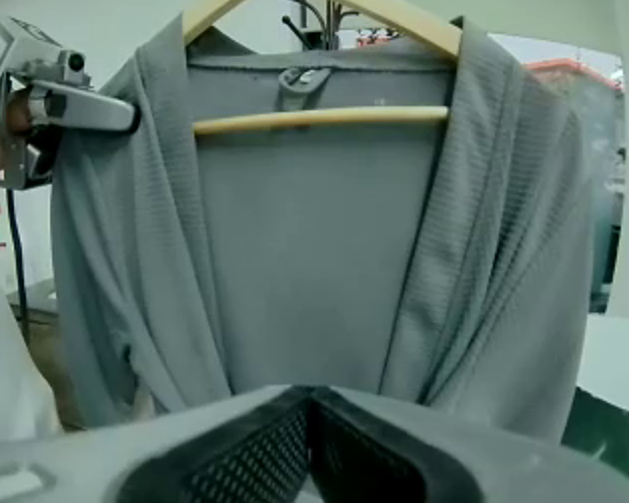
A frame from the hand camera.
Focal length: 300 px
Which of the spot at (x=153, y=381) or the spot at (x=35, y=303) is the shorter distance from the camera?
the spot at (x=153, y=381)
Could you estimate how far the spot at (x=99, y=187) is from the camera (cm)?
22.5 cm
how far away is the spot at (x=563, y=67) from the camera in this shot
(in cm)
99.8 cm
What's the distance to the spot at (x=289, y=147) from the camera position (cm)?
20.6 cm
What distance is the spot at (x=59, y=345) from the camera at (cm)?
78.7 cm
depth of the spot at (x=131, y=201)
(in cm)
22.3 cm
Say how far the spot at (x=289, y=147) is from the spot at (x=35, y=303). (in cm)
112.1 cm
